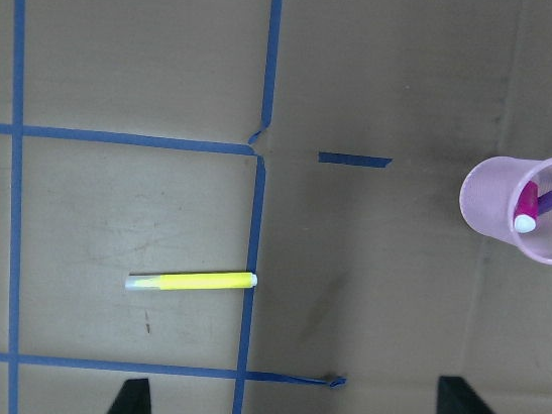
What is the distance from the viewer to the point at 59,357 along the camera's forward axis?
480 mm

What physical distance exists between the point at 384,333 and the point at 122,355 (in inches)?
10.96

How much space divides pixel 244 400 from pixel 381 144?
1.002ft

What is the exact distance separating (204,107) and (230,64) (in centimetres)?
4.8

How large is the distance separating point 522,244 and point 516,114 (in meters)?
0.15

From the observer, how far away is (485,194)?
0.43 meters

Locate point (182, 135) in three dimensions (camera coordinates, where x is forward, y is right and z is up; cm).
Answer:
(45.6, -9.2, 7.0)

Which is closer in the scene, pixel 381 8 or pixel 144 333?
pixel 381 8

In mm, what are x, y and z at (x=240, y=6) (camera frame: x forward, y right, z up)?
(442, -34, 190)

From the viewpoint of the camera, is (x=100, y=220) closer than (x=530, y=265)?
Yes

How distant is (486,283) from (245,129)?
29.9 centimetres

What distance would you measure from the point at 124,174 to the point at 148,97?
0.258ft

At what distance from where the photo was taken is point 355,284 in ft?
1.60

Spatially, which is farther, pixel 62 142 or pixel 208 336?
pixel 208 336

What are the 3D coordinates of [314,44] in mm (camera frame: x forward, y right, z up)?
(452, 37, 156)

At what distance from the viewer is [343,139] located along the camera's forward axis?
0.47 metres

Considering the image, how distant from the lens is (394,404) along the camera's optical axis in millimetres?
512

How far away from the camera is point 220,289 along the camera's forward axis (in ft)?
1.57

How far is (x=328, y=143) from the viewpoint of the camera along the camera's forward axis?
0.47 m

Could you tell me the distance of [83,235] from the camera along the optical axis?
0.46 metres

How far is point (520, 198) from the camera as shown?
404mm
